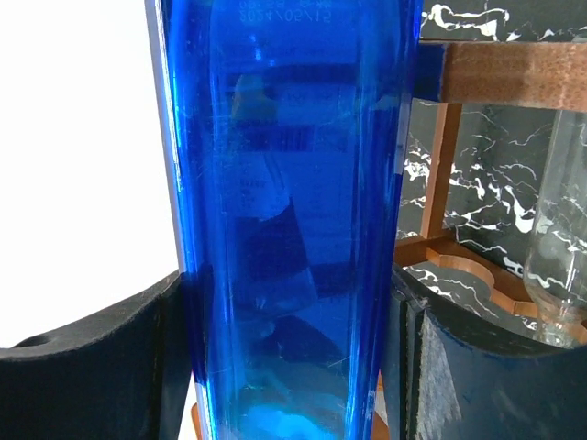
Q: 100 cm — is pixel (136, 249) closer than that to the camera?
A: yes
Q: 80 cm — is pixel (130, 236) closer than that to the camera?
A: yes
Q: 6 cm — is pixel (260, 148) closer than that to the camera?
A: no
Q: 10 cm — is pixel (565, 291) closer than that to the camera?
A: no
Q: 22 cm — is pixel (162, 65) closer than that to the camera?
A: yes
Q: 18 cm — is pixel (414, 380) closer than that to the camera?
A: yes
